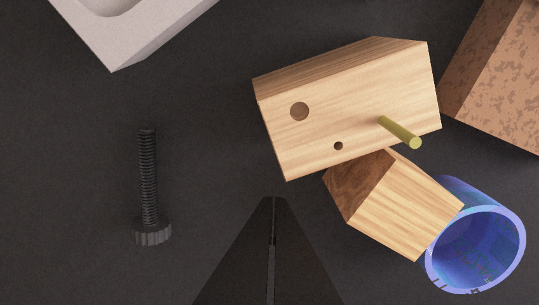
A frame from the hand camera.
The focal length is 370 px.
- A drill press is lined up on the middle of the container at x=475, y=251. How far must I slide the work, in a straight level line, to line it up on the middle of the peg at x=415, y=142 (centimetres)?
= 11
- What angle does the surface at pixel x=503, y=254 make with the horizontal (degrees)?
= 89
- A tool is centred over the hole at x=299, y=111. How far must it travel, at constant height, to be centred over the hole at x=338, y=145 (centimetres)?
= 2
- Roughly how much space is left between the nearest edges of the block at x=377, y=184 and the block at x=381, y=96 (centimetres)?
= 1
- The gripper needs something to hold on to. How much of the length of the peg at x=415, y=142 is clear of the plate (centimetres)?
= 3
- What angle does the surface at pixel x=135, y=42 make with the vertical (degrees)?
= 90
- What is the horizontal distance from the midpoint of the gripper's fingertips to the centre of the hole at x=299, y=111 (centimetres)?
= 5
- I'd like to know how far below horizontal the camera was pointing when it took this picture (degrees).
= 70
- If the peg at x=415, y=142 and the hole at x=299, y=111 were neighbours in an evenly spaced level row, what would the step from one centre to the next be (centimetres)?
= 4
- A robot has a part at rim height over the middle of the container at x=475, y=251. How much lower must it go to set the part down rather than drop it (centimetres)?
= 4
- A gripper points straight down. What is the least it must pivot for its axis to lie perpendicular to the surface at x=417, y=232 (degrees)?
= 0
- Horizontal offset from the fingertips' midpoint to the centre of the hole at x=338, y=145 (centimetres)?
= 4
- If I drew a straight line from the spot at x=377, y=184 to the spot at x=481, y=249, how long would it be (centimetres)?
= 11
